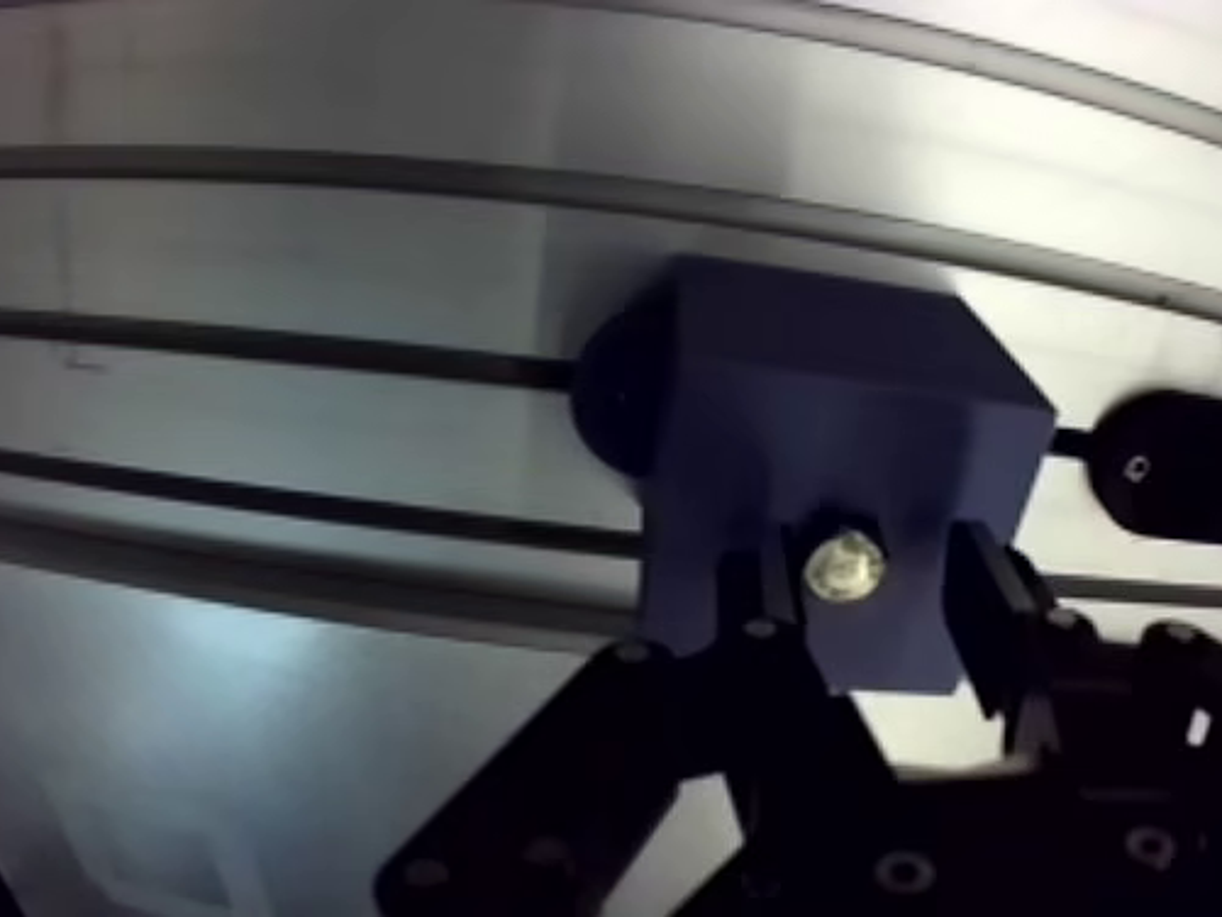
So how far away from us is the small silvery bolt at (847, 559) in this picture? Write numbers in words.
Answer: Eighteen centimetres
3 centimetres of clearance, enough for the small silvery bolt at (847, 559)?
Answer: Yes
